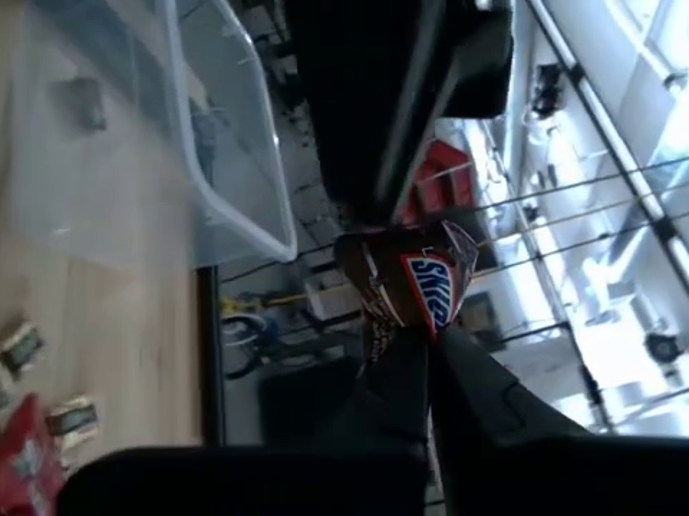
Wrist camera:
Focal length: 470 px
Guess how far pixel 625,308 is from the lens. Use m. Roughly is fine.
3.9
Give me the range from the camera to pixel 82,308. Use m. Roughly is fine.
0.4
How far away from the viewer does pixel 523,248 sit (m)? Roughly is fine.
4.5
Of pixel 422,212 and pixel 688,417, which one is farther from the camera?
pixel 422,212
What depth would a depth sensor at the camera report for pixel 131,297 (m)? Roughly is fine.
0.4
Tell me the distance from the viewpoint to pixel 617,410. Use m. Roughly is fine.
3.6
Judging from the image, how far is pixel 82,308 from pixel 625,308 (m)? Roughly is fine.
4.4
